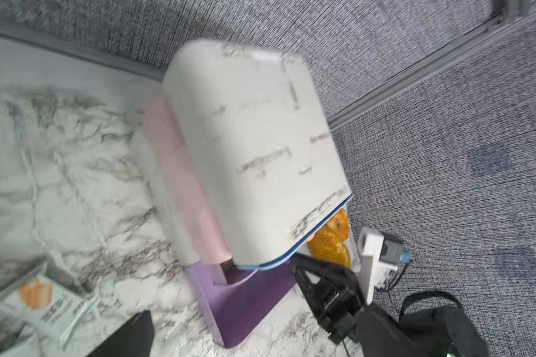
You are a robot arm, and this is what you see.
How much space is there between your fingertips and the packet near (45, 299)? 27.4 cm.
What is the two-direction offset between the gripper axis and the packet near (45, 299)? Left 22.7 cm, then down 11.2 cm.
